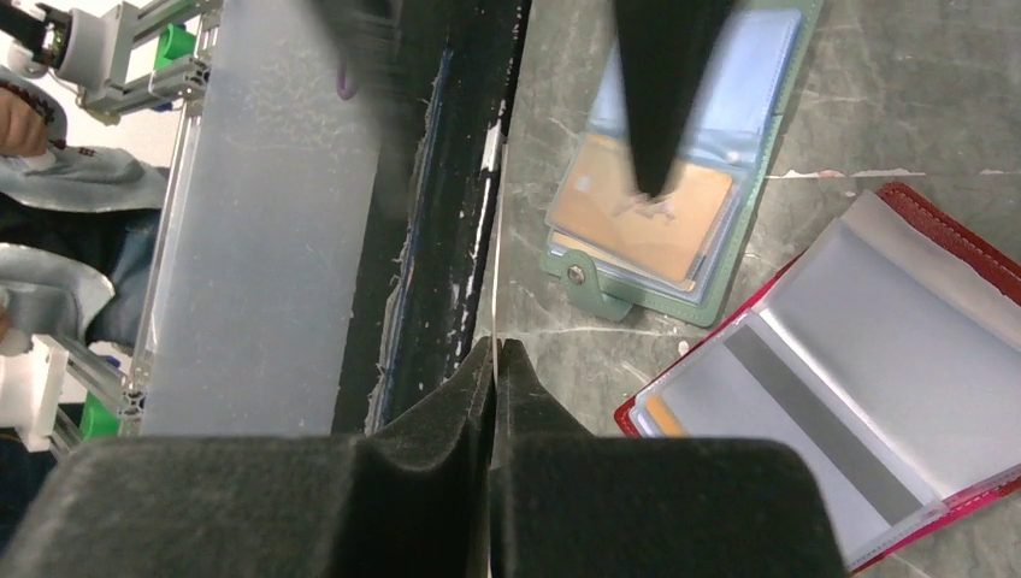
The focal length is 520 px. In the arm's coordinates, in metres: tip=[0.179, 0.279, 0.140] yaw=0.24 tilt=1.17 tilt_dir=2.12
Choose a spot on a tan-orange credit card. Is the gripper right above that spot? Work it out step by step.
Tan-orange credit card: at (650, 234)
Where the gripper would land: (666, 368)
Gap right in the image ≈ -0.002 m
Gap up in the image ≈ 0.065 m
Image right, in the arm's axes = (cos(yaw), sin(yaw)) = (cos(0.24), sin(0.24)) = (0.971, 0.238)
Image up, in the arm's axes = (-sin(yaw), cos(yaw)) = (-0.238, 0.971)
Move = gap right × image right + gap up × image up = -0.002 × (0.971, 0.238) + 0.065 × (-0.238, 0.971) = (-0.017, 0.063) m
Target = tip + move = (0.179, 0.279) + (-0.017, 0.063) = (0.162, 0.342) m
Length of the move = √((-0.017)² + 0.063²) = 0.065 m
Lined up (within 0.02 m)? 0.065 ≥ 0.02, so no
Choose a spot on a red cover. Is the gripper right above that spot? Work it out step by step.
Red cover: at (933, 223)
Where the gripper would land: (666, 368)
Gap right in the image ≈ 0.108 m
Gap up in the image ≈ 0.050 m
Image right, in the arm's axes = (cos(yaw), sin(yaw)) = (cos(0.24), sin(0.24)) = (0.971, 0.238)
Image up, in the arm's axes = (-sin(yaw), cos(yaw)) = (-0.238, 0.971)
Move = gap right × image right + gap up × image up = 0.108 × (0.971, 0.238) + 0.050 × (-0.238, 0.971) = (0.093, 0.074) m
Target = tip + move = (0.179, 0.279) + (0.093, 0.074) = (0.272, 0.353) m
Length of the move = √(0.093² + 0.074²) = 0.119 m
Lined up (within 0.02 m)? 0.119 ≥ 0.02, so no
